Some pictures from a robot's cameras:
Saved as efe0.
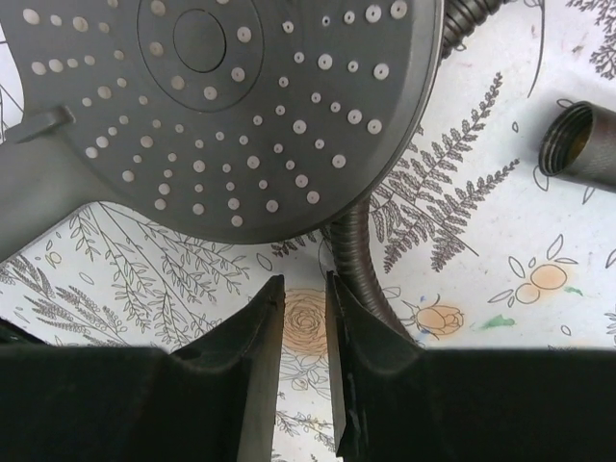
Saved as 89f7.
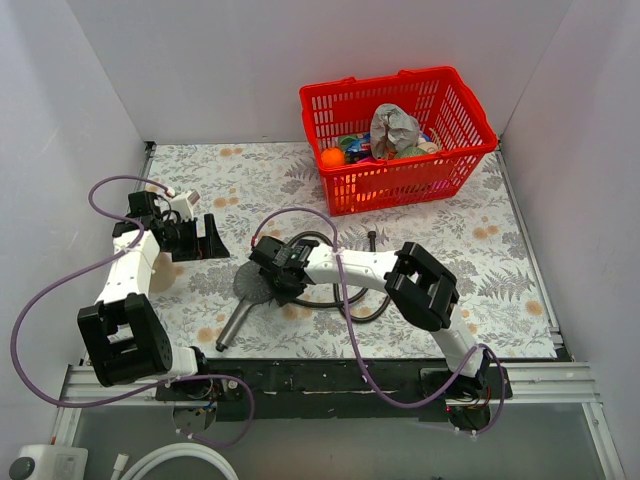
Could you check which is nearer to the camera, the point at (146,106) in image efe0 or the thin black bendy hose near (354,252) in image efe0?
point at (146,106) in image efe0
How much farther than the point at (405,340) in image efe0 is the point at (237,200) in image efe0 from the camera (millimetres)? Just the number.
28
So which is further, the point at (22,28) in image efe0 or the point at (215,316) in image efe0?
point at (215,316) in image efe0
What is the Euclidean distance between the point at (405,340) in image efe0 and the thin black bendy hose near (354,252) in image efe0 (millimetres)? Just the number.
52
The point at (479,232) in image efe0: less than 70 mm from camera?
nope
